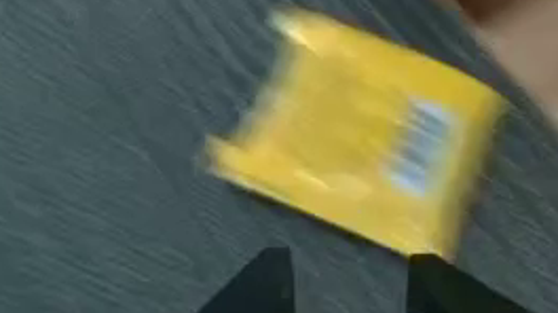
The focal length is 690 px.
### How far is the spot at pixel [501, 134] from where the picture was taken?
(a) 0.15 meters (b) 0.22 meters
(b) 0.22 meters

### the depth at the spot at pixel [191, 89]?
(a) 0.16 meters (b) 0.23 meters
(b) 0.23 meters

### How far does the camera sit from the spot at pixel [529, 216]?
(a) 0.35 meters (b) 0.21 meters
(b) 0.21 meters

### Which object has the greater depth, the spot at pixel [436, 11] or the spot at pixel [523, 301]?
(a) the spot at pixel [436, 11] (b) the spot at pixel [523, 301]
(a) the spot at pixel [436, 11]

### What's the z-distance of the spot at pixel [273, 155] from the camera?
(a) 0.21 meters (b) 0.06 meters (c) 0.40 meters (d) 0.12 meters
(a) 0.21 meters

### From the camera's point of view, is the spot at pixel [313, 265] more than 0.48 meters away?
(a) No (b) Yes
(a) No

